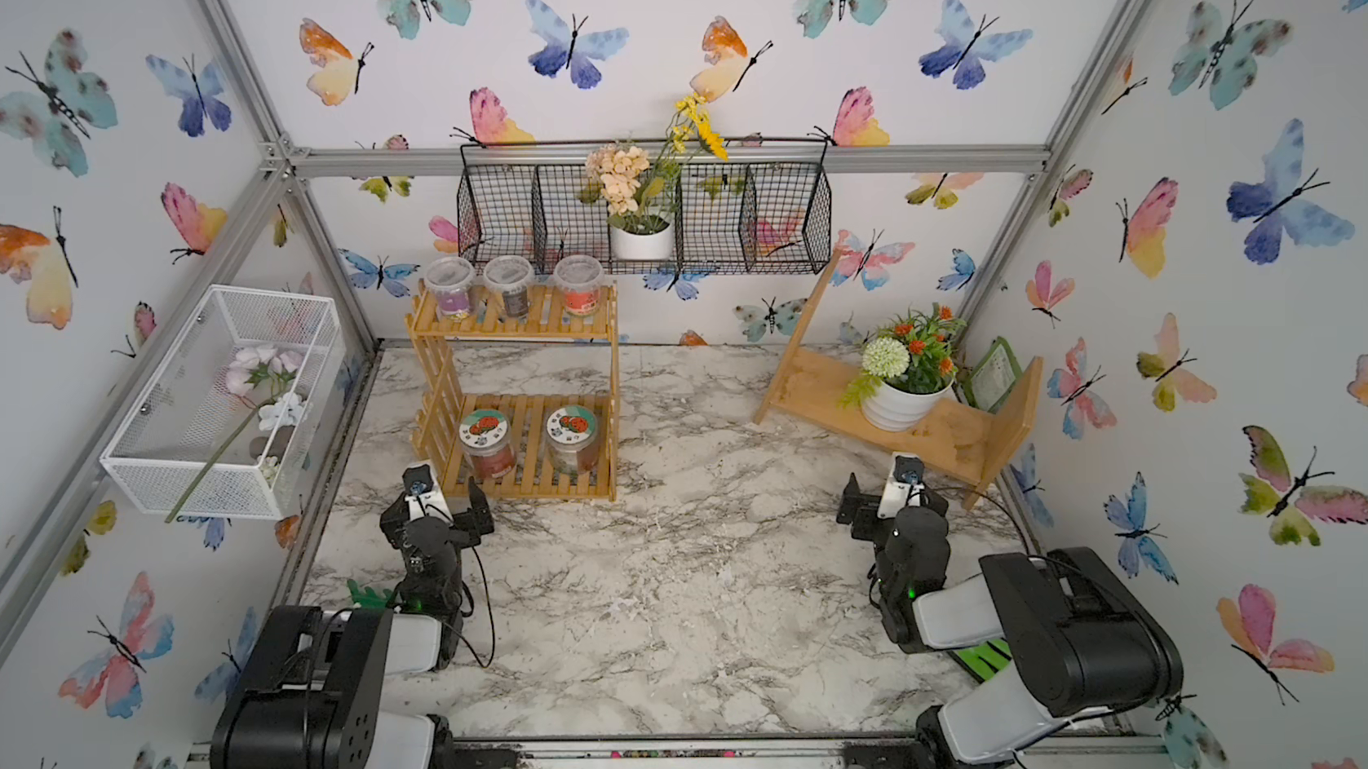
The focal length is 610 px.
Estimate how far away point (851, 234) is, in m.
1.09
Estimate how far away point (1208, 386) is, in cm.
70.9
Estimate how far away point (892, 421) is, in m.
0.99
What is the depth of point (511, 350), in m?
1.23
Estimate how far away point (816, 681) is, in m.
0.83
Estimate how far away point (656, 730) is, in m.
0.80
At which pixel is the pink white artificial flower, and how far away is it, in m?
(256, 373), 0.755 m
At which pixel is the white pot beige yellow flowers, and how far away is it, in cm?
(636, 183), 83.7 cm
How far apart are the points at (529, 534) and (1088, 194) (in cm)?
99.3
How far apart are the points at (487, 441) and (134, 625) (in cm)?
46.9
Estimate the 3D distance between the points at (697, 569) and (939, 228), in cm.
71.4
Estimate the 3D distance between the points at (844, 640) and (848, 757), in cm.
15.1
